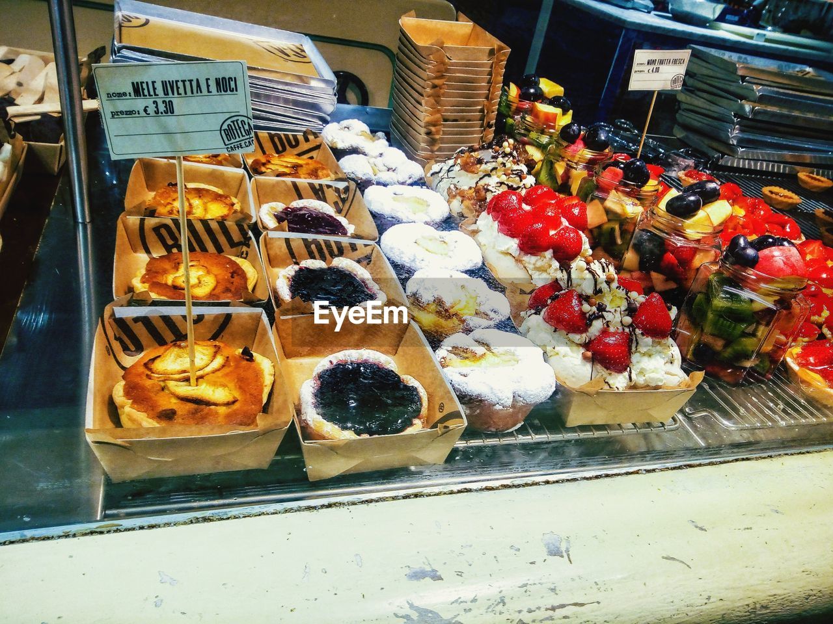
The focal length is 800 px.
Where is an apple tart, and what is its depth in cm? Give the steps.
Pixel: (201, 402)
Endpoints: (112, 394), (274, 379)
Apparent span = sqrt((274 - 112)**2 + (394 - 379)**2) = 163 px
Real span ~ 9.1 cm
Depth = focal length * real span / apparent span = 800 * 9.1 / 163 = 44.7 cm
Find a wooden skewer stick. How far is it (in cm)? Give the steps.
Pixel: (187, 270)
Endpoints: (178, 156), (193, 386)
Apparent span = sqrt((193 - 178)**2 + (386 - 156)**2) = 230 px
Real span ~ 12.1 cm
Depth = focal length * real span / apparent span = 800 * 12.1 / 230 = 42.1 cm
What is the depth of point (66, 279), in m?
0.52
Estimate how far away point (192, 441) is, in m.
0.40
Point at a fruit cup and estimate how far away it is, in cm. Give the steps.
Pixel: (740, 315)
Endpoints: (701, 367), (794, 249)
Apparent span = sqrt((794 - 701)**2 + (367 - 249)**2) = 150 px
Real span ~ 10.5 cm
Depth = focal length * real span / apparent span = 800 * 10.5 / 150 = 56.0 cm
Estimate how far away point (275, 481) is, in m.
0.43
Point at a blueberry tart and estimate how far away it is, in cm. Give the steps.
Pixel: (360, 398)
Endpoints: (300, 398), (427, 397)
Apparent span = sqrt((427 - 300)**2 + (398 - 397)**2) = 127 px
Real span ~ 7.5 cm
Depth = focal length * real span / apparent span = 800 * 7.5 / 127 = 47.2 cm
